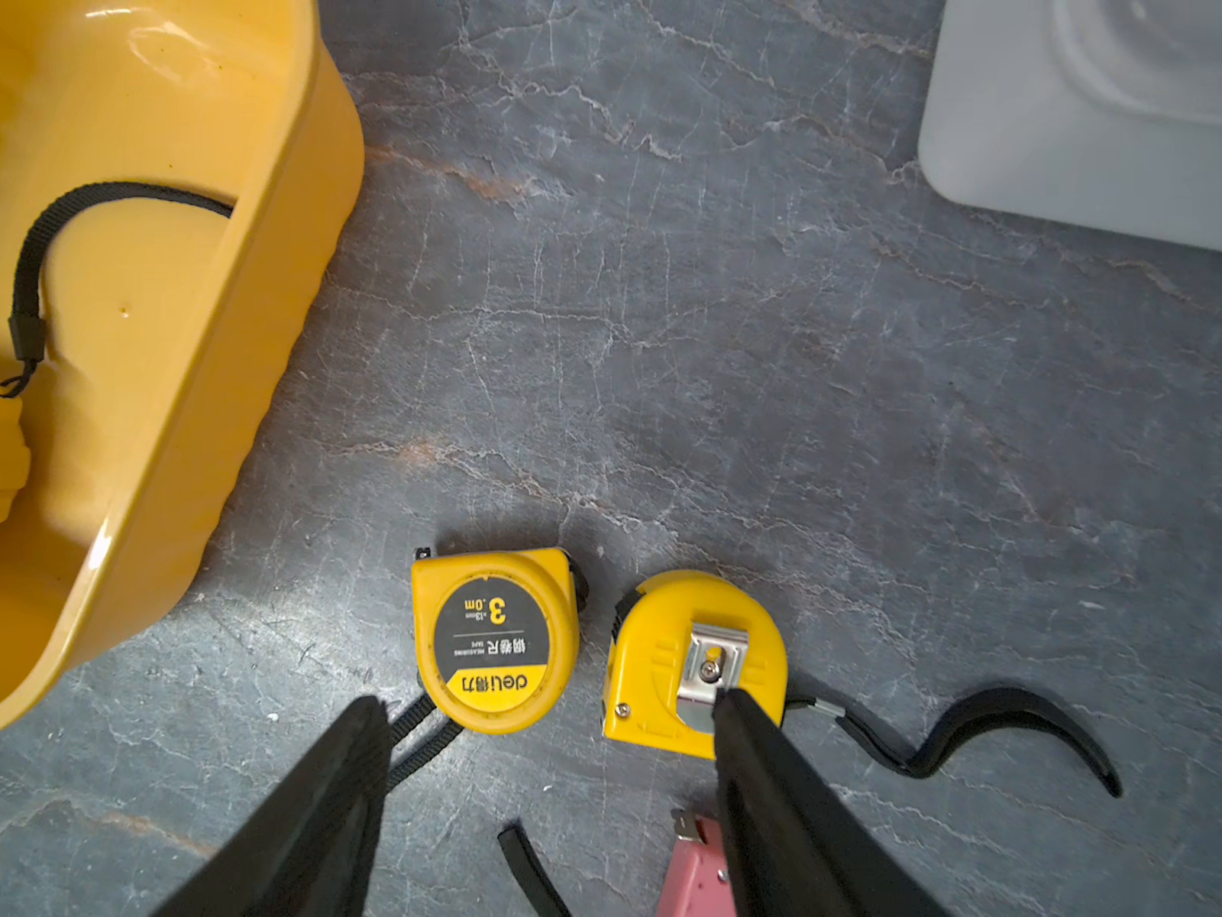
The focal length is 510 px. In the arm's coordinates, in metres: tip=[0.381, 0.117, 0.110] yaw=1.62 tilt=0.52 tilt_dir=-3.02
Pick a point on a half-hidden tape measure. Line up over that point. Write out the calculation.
Half-hidden tape measure: at (697, 638)
Where the gripper would land: (559, 625)
Offset right in the image ≈ 0.045 m
Offset up in the image ≈ -0.003 m
Image right, in the arm's axes = (cos(yaw), sin(yaw)) = (cos(1.62), sin(1.62)) = (-0.049, 0.999)
Image up, in the arm's axes = (-sin(yaw), cos(yaw)) = (-0.999, -0.049)
Move = offset right · image right + offset up · image up = 0.045 · (-0.049, 0.999) + (-0.003) · (-0.999, -0.049) = (0.001, 0.045) m
Target = tip + move = (0.381, 0.117) + (0.001, 0.045) = (0.382, 0.162) m
Length of the move = √(0.001² + 0.045²) = 0.045 m
Lined up already (within 0.02 m)? 0.045 ≥ 0.02, so no
